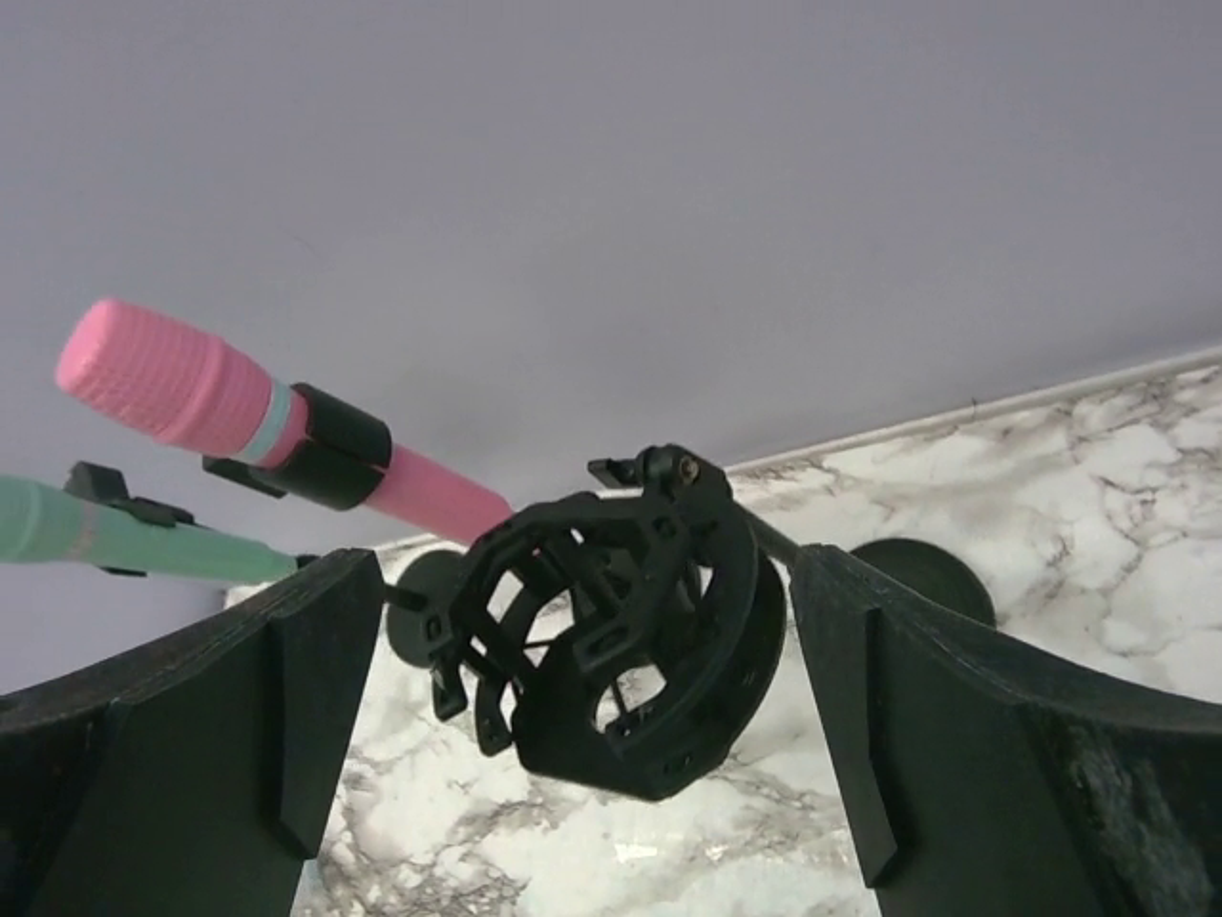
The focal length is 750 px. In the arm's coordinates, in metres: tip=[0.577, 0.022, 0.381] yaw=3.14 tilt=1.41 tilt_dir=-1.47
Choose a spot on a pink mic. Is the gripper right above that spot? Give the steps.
Pink mic: at (163, 377)
Spot straight below the gripper: (707, 626)
Gap right in the picture ≈ -0.162 m
Gap up in the picture ≈ 0.097 m
Picture right, in the arm's axes = (cos(yaw), sin(yaw)) = (cos(3.14), sin(3.14)) = (-1.000, 0.002)
Picture up, in the arm's axes = (-sin(yaw), cos(yaw)) = (-0.002, -1.000)
Move = gap right × picture right + gap up × picture up = -0.162 × (-1.000, 0.002) + 0.097 × (-0.002, -1.000) = (0.162, -0.097) m
Goal = tip + move = (0.577, 0.022) + (0.162, -0.097) = (0.739, -0.075) m
Distance to move = √(0.162² + (-0.097)²) = 0.189 m
Lined up (within 0.02 m)? 0.189 ≥ 0.02, so no
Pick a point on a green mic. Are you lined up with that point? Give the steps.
Green mic: at (48, 524)
Spot straight below the gripper: (707, 626)
Gap right in the picture ≈ -0.353 m
Gap up in the picture ≈ 0.106 m
Picture right, in the arm's axes = (cos(yaw), sin(yaw)) = (cos(3.14), sin(3.14)) = (-1.000, 0.002)
Picture up, in the arm's axes = (-sin(yaw), cos(yaw)) = (-0.002, -1.000)
Move = gap right × picture right + gap up × picture up = -0.353 × (-1.000, 0.002) + 0.106 × (-0.002, -1.000) = (0.353, -0.107) m
Goal = tip + move = (0.577, 0.022) + (0.353, -0.107) = (0.930, -0.085) m
Distance to move = √(0.353² + (-0.107)²) = 0.369 m
Lined up (within 0.02 m)? 0.369 ≥ 0.02, so no
